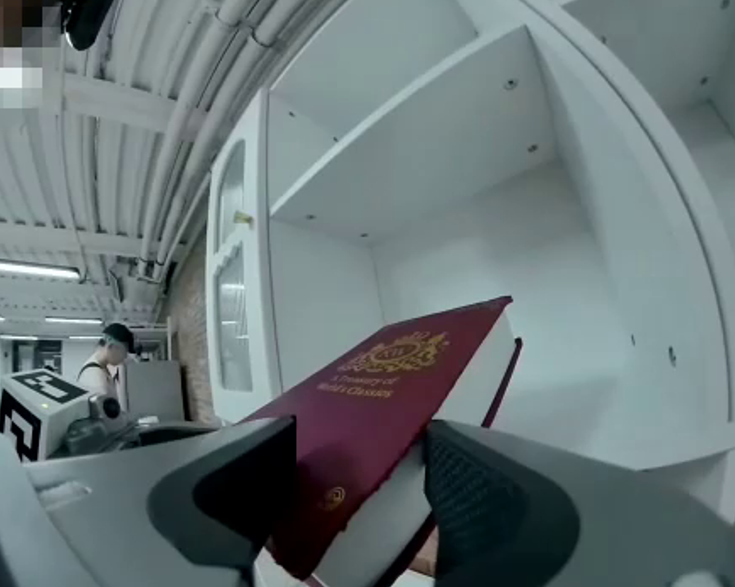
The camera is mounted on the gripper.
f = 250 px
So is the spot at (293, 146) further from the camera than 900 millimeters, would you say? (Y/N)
N

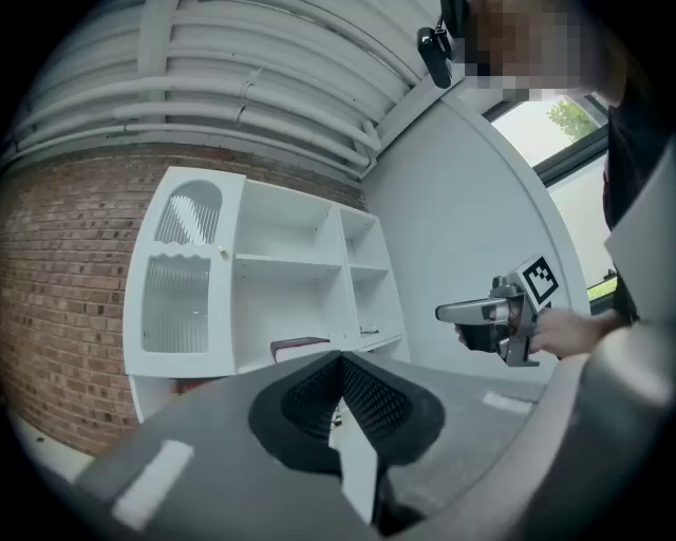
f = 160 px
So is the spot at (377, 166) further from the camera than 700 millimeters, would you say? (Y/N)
Y

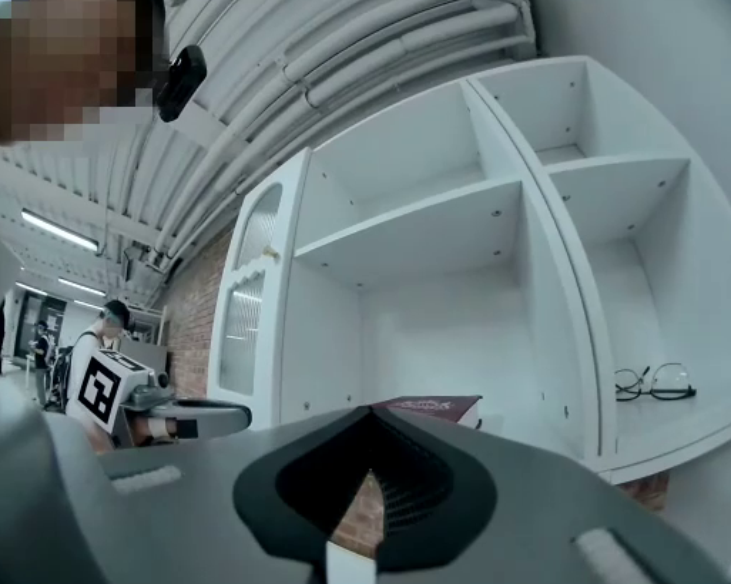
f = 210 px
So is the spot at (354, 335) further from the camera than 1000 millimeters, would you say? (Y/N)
N

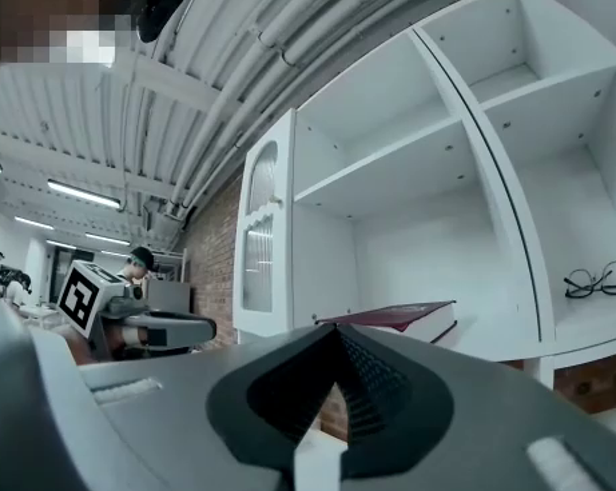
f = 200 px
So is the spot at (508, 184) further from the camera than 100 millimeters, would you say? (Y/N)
Y

